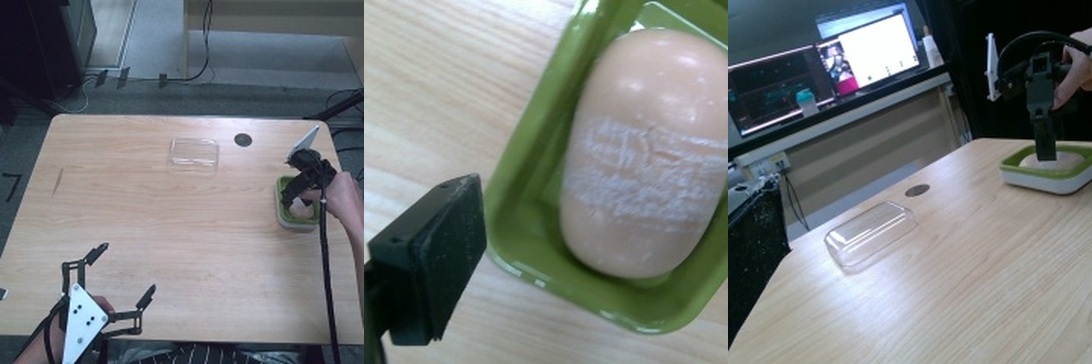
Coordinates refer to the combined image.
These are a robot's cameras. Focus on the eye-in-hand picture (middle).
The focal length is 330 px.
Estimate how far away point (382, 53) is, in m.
0.135
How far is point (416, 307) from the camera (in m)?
0.065
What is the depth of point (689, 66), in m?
0.103
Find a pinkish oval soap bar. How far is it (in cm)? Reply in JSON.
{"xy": [652, 152], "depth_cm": 10.7}
